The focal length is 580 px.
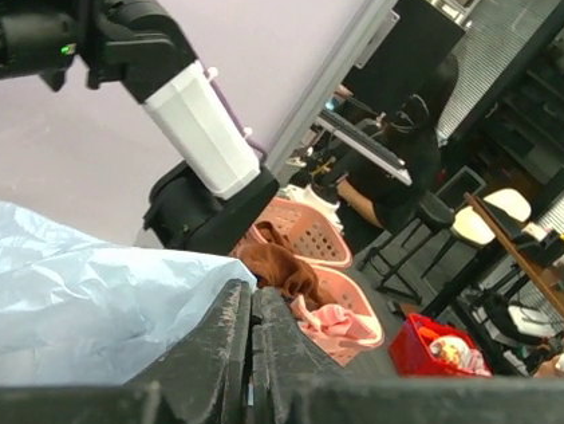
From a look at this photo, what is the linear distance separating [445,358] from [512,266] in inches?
52.85

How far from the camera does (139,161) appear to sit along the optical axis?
92.0 centimetres

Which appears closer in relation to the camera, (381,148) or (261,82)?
(261,82)

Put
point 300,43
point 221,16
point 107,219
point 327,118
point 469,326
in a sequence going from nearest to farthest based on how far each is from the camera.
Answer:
point 221,16 → point 300,43 → point 107,219 → point 327,118 → point 469,326

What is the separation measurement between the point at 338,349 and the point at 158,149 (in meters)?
0.455

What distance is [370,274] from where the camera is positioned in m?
3.816

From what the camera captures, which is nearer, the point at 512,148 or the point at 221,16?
the point at 221,16

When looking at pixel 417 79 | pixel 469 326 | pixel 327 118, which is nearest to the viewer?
pixel 417 79

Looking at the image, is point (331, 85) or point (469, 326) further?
point (469, 326)

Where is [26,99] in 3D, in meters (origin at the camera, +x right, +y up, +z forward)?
(-0.358, 0.156, 0.795)

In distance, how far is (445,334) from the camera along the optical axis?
10.292 ft

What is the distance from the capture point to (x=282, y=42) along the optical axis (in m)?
0.866

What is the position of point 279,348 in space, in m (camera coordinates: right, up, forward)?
(-0.001, -0.023, 0.096)

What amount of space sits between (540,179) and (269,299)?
4.901 m

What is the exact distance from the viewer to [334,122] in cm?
117.6

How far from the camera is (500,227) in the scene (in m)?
3.142

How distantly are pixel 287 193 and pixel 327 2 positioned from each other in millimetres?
773

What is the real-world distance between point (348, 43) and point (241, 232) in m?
0.428

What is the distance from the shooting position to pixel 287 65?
0.892 m

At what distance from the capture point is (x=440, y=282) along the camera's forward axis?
4.266 m

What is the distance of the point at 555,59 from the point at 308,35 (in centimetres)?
455.6

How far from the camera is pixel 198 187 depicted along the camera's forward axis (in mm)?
599

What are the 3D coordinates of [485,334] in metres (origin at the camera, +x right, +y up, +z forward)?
(1.273, -0.769, 3.667)
